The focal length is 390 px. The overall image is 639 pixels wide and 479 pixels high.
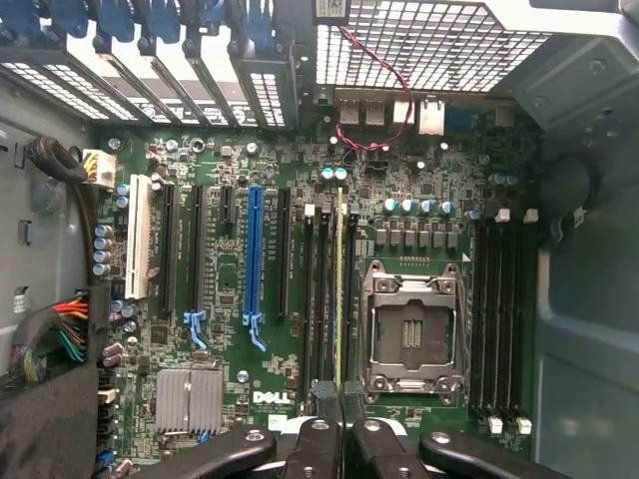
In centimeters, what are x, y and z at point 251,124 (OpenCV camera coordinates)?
(-4.7, -8.4, 27.5)

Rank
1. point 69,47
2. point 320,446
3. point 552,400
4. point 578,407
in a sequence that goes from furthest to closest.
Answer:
1. point 552,400
2. point 578,407
3. point 69,47
4. point 320,446

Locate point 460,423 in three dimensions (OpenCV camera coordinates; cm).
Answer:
(10.4, 13.1, 28.5)

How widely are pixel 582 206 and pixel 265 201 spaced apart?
20.9cm

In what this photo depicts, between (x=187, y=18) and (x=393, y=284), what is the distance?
0.668 ft

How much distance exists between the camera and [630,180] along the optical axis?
209 millimetres

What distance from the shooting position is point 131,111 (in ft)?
0.845

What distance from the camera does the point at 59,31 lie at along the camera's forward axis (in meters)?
0.176

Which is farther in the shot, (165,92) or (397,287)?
(397,287)

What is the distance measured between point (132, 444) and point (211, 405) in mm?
66

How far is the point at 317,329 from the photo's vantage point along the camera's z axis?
0.282 metres

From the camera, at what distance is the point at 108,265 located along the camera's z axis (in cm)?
28.0

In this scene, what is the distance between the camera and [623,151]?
21.3 centimetres

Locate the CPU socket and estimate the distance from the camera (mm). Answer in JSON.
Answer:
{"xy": [411, 334], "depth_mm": 283}

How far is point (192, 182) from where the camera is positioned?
0.936ft

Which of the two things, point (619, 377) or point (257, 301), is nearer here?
point (619, 377)

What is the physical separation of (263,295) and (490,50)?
0.205 m

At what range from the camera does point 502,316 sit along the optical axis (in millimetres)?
283

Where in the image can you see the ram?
(339, 289)
